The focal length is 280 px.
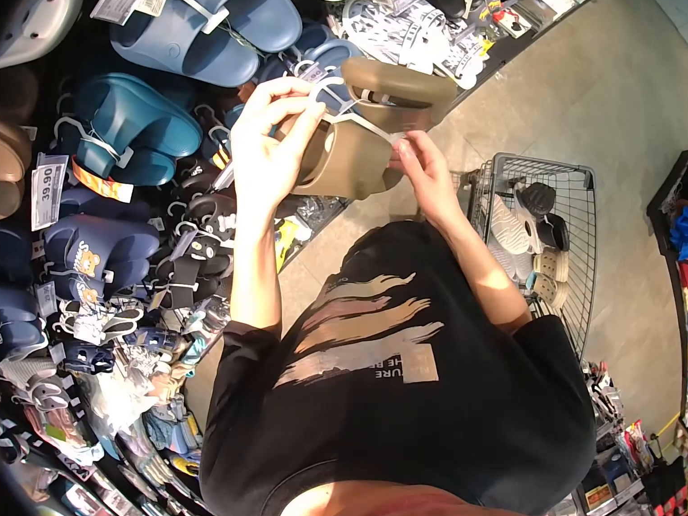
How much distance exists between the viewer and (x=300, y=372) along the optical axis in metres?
0.267

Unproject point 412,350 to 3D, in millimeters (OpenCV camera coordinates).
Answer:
(69, 95, 264)

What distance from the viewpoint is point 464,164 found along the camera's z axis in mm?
1331

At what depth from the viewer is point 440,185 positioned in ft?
1.089

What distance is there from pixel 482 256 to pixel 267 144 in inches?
12.11

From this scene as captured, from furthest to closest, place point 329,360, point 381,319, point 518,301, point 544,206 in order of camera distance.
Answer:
1. point 544,206
2. point 518,301
3. point 381,319
4. point 329,360

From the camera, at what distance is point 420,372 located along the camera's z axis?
23.7cm

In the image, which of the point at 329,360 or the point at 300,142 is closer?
the point at 300,142

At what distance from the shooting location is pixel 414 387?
0.223 meters

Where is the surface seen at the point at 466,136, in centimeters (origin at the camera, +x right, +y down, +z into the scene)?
(65.0, -65.6, 127.7)

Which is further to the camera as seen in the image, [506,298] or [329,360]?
[506,298]

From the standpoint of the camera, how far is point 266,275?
338 millimetres

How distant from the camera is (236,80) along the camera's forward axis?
370 millimetres

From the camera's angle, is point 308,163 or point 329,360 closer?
point 329,360

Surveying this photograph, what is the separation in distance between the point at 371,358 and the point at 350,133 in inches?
9.71

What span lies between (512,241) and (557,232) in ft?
0.526

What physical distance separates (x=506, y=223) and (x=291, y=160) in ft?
2.741

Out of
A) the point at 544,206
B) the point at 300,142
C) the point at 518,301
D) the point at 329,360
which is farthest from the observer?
the point at 544,206

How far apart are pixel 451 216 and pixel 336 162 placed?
164 mm

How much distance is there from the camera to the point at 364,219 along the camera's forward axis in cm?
156.2

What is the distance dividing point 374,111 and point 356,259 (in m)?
0.253

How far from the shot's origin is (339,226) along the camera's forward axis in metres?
1.594

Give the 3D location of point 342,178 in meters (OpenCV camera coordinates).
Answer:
(-0.003, -0.094, 0.318)
